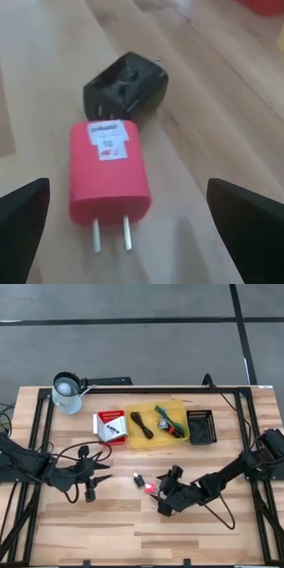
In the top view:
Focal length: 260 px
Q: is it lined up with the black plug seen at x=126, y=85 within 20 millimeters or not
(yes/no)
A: No
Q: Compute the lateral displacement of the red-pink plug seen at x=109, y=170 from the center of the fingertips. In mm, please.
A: Left 9 millimeters
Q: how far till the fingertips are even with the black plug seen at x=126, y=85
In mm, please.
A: About 40 millimeters
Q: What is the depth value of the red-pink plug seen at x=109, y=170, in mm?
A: About 103 millimeters
